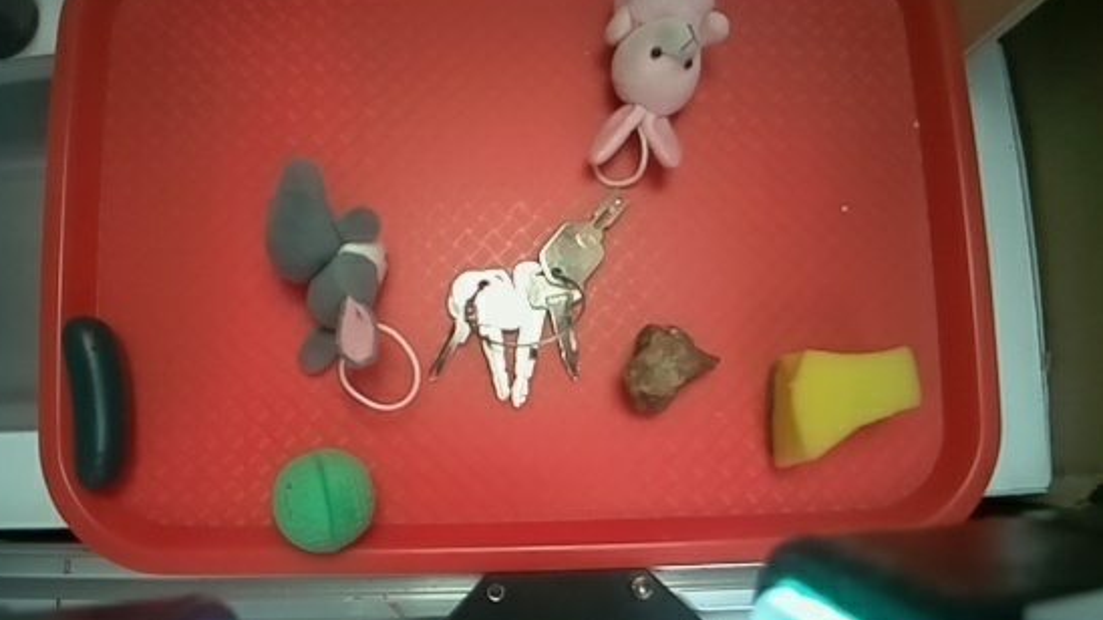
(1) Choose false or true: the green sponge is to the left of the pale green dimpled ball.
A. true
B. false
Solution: B.
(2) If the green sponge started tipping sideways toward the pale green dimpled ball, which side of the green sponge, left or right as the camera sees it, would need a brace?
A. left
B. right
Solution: A.
